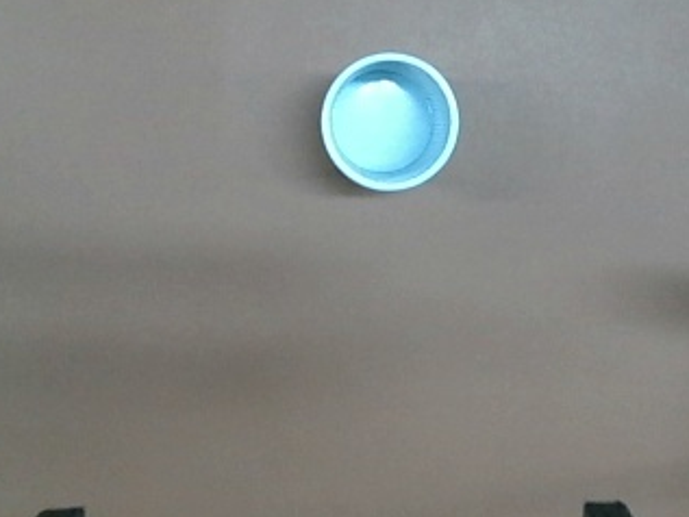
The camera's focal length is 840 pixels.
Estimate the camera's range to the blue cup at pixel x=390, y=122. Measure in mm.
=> 625 mm
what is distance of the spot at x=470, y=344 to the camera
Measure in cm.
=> 66.0 cm
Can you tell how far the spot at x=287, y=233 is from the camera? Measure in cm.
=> 65.0 cm
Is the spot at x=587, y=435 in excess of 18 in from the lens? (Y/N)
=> Y
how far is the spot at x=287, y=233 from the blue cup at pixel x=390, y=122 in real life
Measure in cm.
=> 11.5 cm
